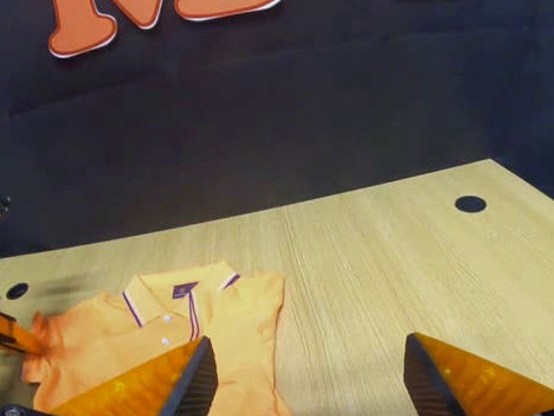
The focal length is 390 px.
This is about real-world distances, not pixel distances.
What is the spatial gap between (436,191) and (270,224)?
293 mm

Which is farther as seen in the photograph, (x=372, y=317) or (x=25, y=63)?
(x=25, y=63)

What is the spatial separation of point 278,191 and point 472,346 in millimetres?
433

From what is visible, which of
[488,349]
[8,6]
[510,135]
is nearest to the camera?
[488,349]

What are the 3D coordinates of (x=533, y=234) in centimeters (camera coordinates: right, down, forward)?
(36.0, 4.8, 45.0)

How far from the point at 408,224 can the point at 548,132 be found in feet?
1.333

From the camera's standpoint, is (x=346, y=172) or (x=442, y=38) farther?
(x=346, y=172)

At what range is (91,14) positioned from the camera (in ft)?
1.397

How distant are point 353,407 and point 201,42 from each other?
53.1 cm

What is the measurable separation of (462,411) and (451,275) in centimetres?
38.2

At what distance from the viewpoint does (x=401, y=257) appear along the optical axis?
0.485m

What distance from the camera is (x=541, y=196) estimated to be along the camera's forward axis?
522mm

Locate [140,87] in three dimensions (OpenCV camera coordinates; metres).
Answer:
(-0.205, -0.199, 0.513)

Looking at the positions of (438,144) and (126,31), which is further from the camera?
(438,144)

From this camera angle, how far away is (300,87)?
542 mm

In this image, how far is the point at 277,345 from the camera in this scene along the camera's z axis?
39.3 cm

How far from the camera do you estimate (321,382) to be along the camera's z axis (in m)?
0.336

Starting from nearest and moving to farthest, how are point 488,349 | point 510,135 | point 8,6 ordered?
point 488,349
point 8,6
point 510,135

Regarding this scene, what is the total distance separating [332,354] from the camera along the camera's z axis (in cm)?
36.5

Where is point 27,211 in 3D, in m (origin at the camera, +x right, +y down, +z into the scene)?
(-0.483, 0.016, 0.626)

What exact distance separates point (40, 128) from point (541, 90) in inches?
35.55

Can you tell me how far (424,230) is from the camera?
525 mm

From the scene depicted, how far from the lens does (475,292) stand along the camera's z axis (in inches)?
15.42
